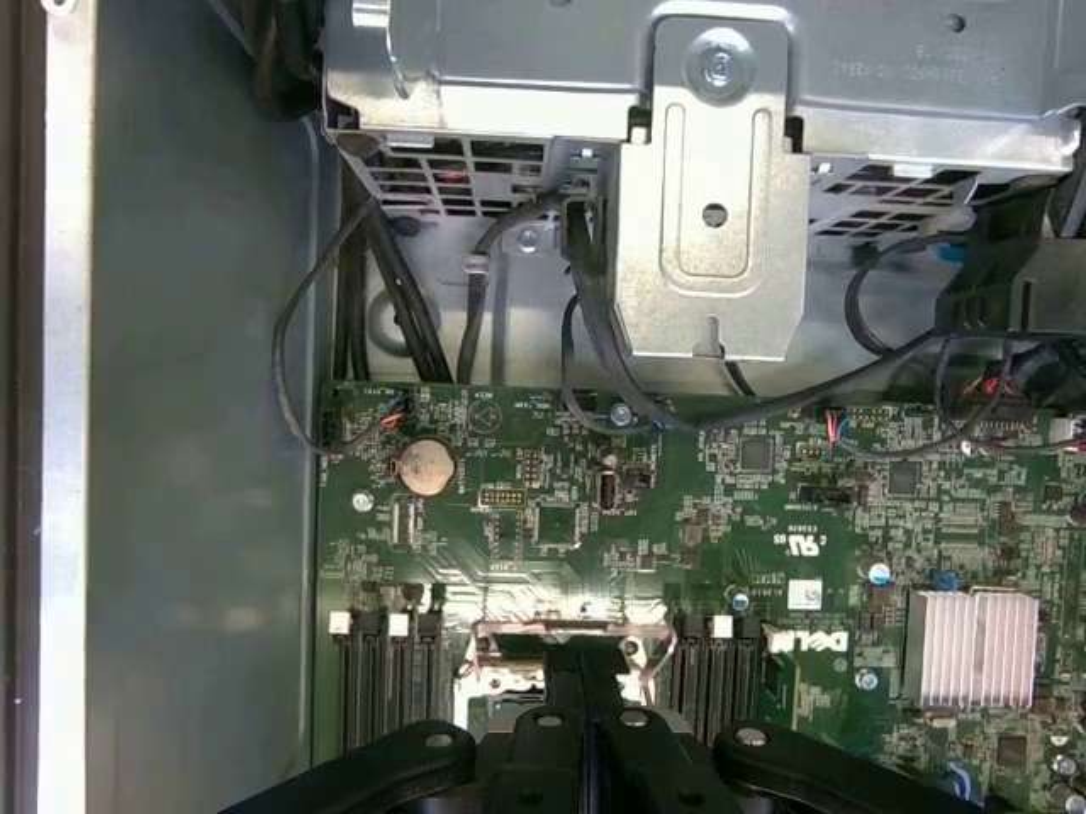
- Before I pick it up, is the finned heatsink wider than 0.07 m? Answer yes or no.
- no
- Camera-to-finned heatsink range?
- 0.252 m
